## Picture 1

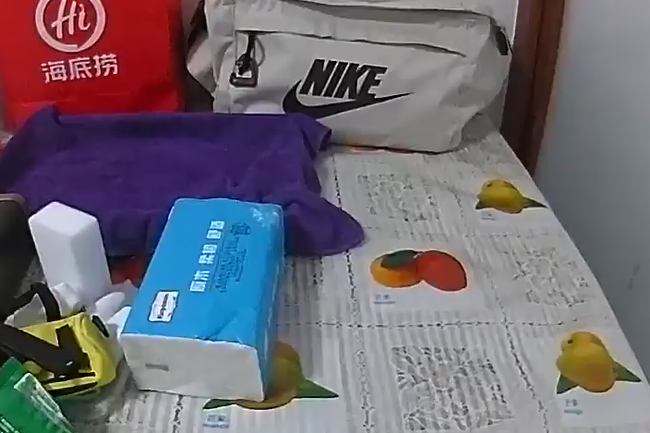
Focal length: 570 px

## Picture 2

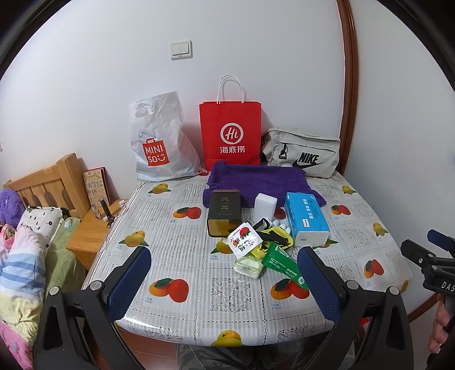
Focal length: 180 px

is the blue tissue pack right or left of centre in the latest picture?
Right
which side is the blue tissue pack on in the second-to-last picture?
Left
